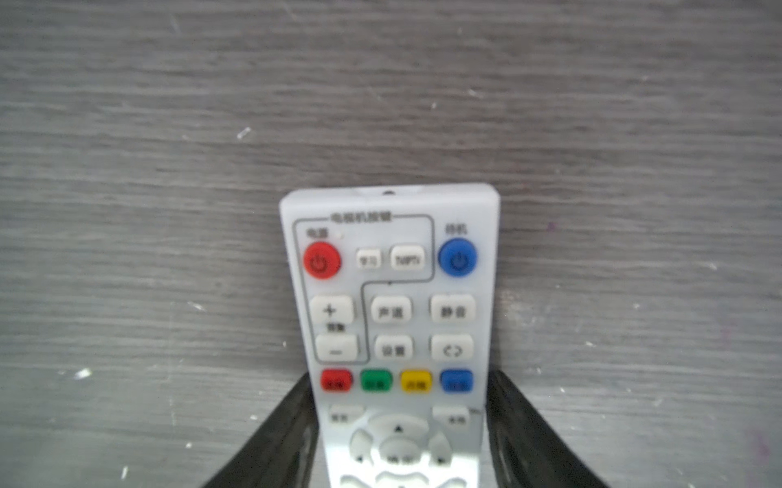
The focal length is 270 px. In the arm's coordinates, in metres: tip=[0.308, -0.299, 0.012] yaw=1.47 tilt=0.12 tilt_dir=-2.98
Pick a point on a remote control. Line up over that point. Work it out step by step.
Remote control: pixel (391, 304)
Where the gripper would land: (398, 391)
Offset right in the picture ≈ -0.001 m
Offset up in the picture ≈ 0.042 m
Picture right, in the arm's axes = (cos(yaw), sin(yaw)) = (cos(1.47), sin(1.47)) = (0.101, 0.995)
Picture up, in the arm's axes = (-sin(yaw), cos(yaw)) = (-0.995, 0.101)
Move = offset right * picture right + offset up * picture up = -0.001 * (0.101, 0.995) + 0.042 * (-0.995, 0.101) = (-0.042, 0.003) m
New position = tip + move = (0.308, -0.299) + (-0.042, 0.003) = (0.266, -0.296) m
Length of the move = sqrt((-0.042)^2 + 0.003^2) = 0.042 m
Lined up before the move (within 0.02 m)? 0.042 >= 0.02, so no
